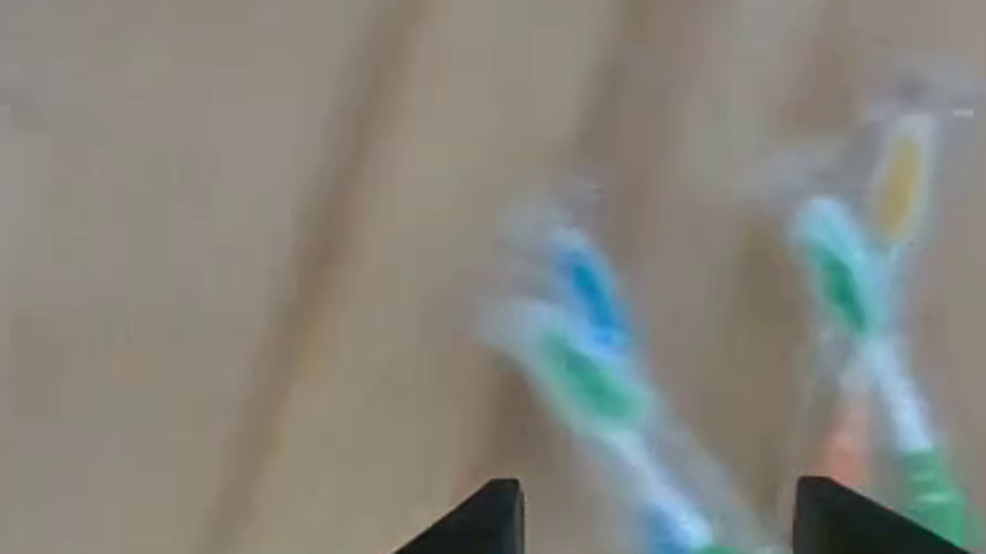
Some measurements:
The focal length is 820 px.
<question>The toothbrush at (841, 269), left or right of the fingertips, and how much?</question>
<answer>It comes to 5.0 centimetres right.</answer>
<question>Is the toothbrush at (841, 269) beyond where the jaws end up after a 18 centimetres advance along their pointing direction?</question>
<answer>no</answer>
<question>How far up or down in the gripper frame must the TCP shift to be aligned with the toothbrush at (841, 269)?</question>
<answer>1.2 centimetres up relative to the gripper axis.</answer>
